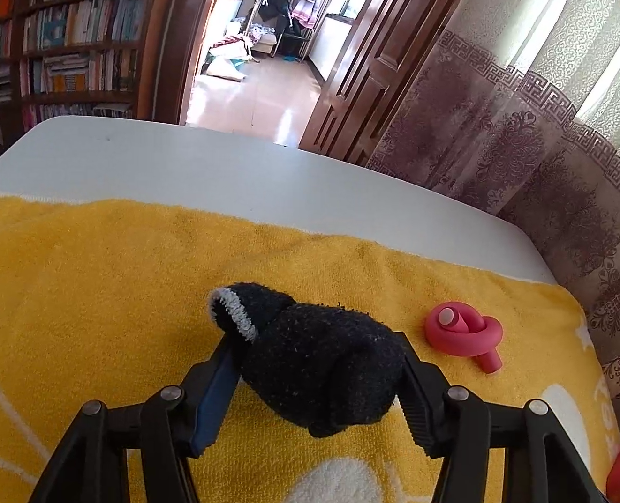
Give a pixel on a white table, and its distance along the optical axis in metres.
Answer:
[170, 161], 0.217 metres

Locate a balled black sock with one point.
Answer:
(314, 368)

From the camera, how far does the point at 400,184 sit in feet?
1.084

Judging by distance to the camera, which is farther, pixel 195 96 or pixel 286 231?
pixel 195 96

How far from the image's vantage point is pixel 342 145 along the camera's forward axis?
115.9cm

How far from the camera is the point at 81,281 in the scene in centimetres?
12.2

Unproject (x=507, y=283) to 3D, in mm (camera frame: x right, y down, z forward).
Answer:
(221, 34, 267)

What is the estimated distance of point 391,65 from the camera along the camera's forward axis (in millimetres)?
835

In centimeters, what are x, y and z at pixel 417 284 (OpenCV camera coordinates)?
(8.3, 2.6, 21.2)

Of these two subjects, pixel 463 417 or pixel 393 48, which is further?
pixel 393 48

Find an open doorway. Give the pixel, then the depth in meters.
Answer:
[258, 48], 3.078 meters

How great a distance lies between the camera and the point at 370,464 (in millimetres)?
111

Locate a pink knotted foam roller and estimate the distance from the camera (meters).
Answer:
(462, 329), 0.167 meters

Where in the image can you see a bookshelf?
(53,54)

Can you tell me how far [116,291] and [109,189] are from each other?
93mm

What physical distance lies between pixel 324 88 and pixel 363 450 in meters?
1.570

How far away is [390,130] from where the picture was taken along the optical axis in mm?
686

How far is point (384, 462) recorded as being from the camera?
11.2cm

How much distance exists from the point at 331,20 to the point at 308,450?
4359 mm

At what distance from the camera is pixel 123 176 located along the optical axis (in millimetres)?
188

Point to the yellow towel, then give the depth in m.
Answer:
(76,288), 0.118 m

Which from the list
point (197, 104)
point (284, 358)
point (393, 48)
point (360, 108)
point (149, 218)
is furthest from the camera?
point (197, 104)

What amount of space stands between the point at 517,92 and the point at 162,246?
0.509m
